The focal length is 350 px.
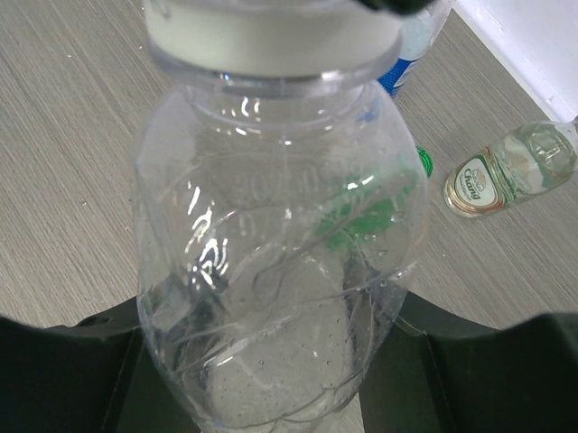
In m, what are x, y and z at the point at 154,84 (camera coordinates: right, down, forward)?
(-0.148, -0.144, 0.383)

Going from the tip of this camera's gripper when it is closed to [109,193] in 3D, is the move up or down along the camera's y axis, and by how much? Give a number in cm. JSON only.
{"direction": "up", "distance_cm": 4.0}

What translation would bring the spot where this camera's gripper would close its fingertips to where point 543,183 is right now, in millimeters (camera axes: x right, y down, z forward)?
(222, -46, 154)

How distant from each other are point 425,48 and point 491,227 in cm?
23.9

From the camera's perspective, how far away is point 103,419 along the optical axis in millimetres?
62

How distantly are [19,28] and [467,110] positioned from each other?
52.8 centimetres

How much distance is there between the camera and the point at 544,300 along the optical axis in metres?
0.40

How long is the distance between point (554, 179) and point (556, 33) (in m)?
0.29

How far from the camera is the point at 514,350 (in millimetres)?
40

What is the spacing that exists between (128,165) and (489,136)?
0.43 meters

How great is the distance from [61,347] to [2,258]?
345 mm

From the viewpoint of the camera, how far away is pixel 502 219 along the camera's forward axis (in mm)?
416

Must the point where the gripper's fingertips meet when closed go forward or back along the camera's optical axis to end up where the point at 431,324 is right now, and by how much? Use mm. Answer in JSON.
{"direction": "back", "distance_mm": 77}

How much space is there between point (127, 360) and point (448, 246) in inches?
15.27

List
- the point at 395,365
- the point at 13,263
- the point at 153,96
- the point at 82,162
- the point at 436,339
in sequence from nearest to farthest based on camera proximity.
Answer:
1. the point at 436,339
2. the point at 395,365
3. the point at 13,263
4. the point at 82,162
5. the point at 153,96

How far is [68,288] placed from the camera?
311 millimetres

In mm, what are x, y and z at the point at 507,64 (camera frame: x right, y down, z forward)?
(312, -219, 504)

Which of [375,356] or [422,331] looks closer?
[422,331]

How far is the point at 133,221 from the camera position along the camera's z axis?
0.34 metres

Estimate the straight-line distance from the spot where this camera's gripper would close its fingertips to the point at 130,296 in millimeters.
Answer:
226

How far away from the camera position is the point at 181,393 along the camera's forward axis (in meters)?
0.09

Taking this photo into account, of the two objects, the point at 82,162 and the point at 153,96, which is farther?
the point at 153,96

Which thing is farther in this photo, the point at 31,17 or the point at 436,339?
the point at 31,17

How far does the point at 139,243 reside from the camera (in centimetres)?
33.6

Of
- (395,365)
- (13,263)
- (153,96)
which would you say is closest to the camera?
(395,365)

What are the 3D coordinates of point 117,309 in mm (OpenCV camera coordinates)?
(-42, 23, 85)

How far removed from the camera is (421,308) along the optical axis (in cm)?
8.4
